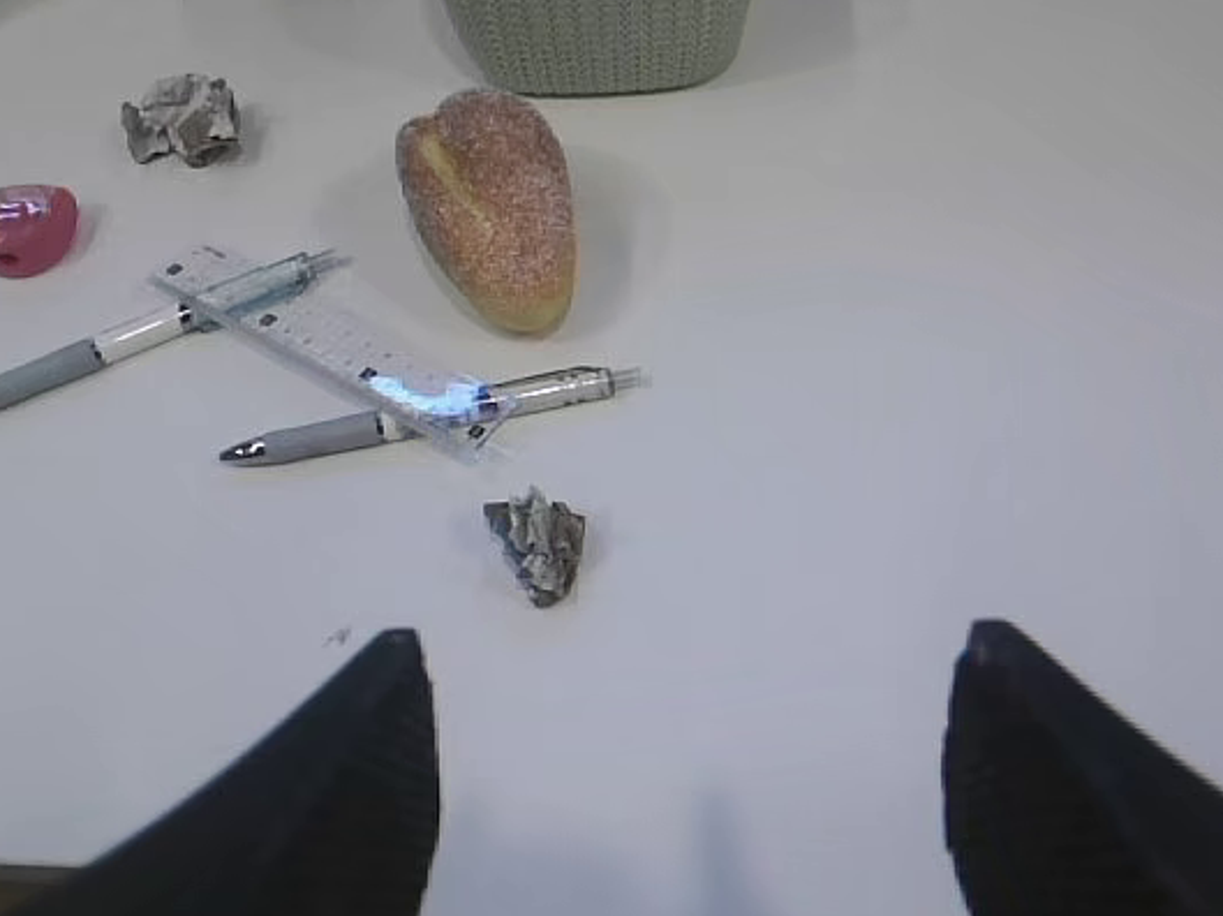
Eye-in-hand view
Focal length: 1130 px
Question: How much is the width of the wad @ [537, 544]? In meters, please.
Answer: 0.028 meters

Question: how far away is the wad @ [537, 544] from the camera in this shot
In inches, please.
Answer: 14.1 inches

